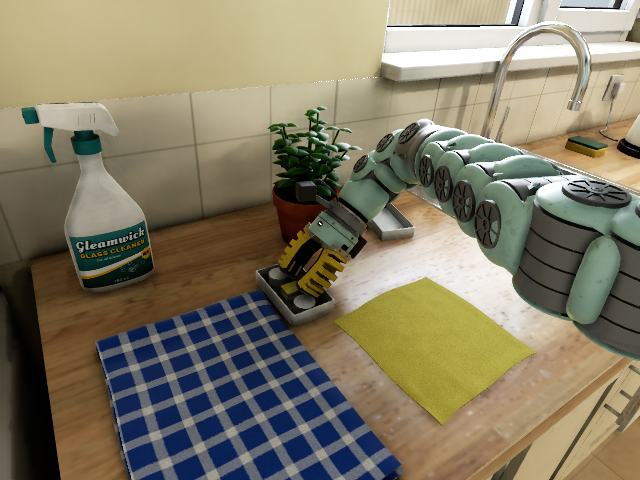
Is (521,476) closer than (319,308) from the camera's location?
No

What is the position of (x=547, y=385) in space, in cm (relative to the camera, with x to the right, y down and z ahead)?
(28.4, 18.2, 52.9)

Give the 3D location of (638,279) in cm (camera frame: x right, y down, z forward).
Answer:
(18.9, 2.3, 25.2)

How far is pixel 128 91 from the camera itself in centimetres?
65.3

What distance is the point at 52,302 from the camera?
1.992 feet

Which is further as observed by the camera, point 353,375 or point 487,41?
point 487,41

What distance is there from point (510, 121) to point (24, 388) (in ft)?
4.264

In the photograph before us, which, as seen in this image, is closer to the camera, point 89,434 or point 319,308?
point 89,434

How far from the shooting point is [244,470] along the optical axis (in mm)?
415

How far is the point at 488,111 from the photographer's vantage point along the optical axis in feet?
3.437

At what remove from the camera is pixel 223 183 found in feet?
2.683

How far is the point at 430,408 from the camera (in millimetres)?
489

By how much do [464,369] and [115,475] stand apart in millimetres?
409

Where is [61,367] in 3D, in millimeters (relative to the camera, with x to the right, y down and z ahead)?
(-312, 154, 512)

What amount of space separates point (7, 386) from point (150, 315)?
0.615 ft

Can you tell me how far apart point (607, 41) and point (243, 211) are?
4.783 ft

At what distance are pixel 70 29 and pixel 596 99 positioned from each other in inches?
61.91

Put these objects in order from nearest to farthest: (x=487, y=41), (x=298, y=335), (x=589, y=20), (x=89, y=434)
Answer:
(x=89, y=434)
(x=298, y=335)
(x=487, y=41)
(x=589, y=20)

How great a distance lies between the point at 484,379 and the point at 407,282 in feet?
0.668

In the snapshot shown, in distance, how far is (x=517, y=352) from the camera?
1.879 ft

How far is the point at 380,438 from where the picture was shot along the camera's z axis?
1.496ft

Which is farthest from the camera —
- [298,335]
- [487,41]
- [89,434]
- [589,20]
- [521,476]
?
[589,20]

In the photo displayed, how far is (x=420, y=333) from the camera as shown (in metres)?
0.594
